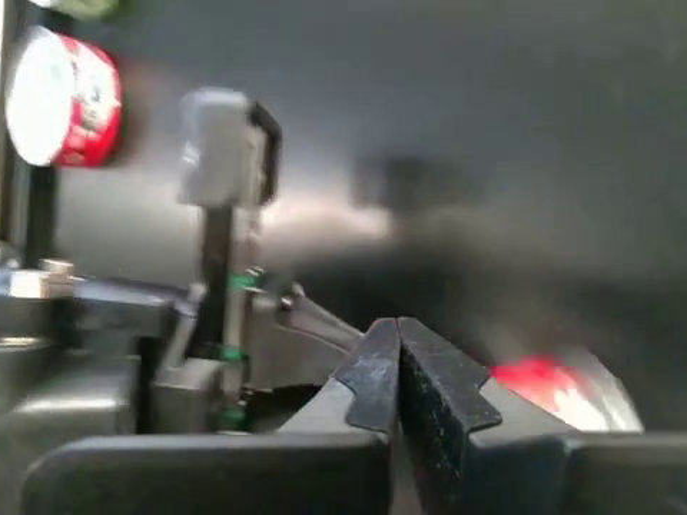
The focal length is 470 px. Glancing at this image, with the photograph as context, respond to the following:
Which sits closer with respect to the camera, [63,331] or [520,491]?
[520,491]

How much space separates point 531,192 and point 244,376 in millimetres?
118

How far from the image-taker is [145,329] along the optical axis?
13.4 cm

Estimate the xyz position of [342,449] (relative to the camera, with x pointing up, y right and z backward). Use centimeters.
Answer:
(-1.4, 0.0, -3.5)

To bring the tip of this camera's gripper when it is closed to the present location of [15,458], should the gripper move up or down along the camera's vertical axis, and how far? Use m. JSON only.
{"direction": "down", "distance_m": 0.020}

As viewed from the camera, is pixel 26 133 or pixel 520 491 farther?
pixel 26 133

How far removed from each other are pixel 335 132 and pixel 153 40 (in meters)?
0.159

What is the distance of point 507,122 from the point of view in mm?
169

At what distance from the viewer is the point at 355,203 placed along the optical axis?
0.209m

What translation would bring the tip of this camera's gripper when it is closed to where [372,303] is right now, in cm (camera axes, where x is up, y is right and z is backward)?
(-0.2, 0.0, -9.6)

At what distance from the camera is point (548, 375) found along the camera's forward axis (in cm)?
16.0

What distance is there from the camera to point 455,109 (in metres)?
0.180

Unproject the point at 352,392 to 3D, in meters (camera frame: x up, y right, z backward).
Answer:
(-0.020, 0.001, -0.068)

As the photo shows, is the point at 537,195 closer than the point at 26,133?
Yes

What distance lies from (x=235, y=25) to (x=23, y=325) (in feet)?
0.637

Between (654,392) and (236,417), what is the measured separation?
13.4cm

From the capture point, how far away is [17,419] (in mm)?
89

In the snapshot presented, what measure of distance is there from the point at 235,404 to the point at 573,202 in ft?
0.432

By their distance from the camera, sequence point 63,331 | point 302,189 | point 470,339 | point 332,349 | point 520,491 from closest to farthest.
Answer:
point 520,491 → point 63,331 → point 332,349 → point 470,339 → point 302,189

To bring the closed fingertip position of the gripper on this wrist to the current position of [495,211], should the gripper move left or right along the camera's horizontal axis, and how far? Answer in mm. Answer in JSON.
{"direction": "right", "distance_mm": 44}

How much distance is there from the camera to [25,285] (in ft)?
0.402

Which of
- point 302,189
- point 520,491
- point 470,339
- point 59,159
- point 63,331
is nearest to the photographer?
point 520,491

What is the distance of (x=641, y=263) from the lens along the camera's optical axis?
0.478 feet

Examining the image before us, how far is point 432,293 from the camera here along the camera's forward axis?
18.8 cm

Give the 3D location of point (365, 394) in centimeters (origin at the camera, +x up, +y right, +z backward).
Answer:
(-2.0, 0.3, -6.8)

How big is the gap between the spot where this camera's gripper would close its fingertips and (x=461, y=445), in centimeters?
5.0
